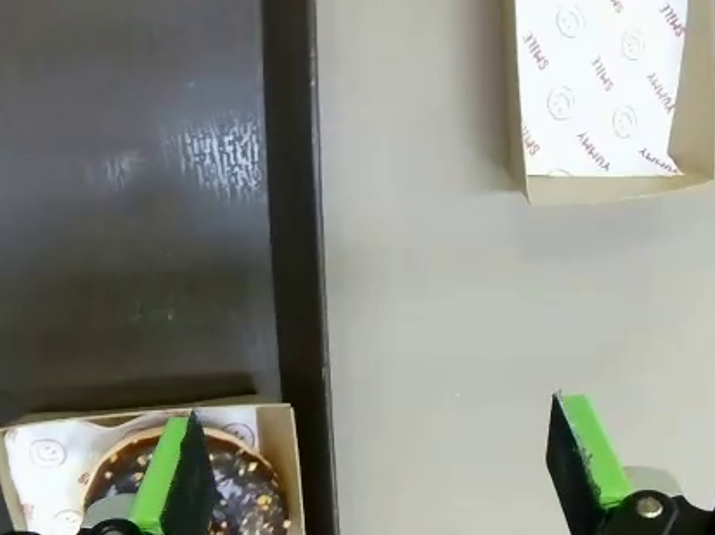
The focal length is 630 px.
> What is the distance between the chocolate donut @ (244, 502) and the tray @ (45, 146), measured point to point?
Roughly 17.7 cm.
> Tell me the distance from the viewpoint to the tray @ (45, 146).
Depth: 23.8 cm.
> Estimate the camera's range to the chocolate donut @ (244, 502).
Its depth is about 26.6 cm.
> The spot at (689, 421) further away than the spot at (239, 508)?
Yes.
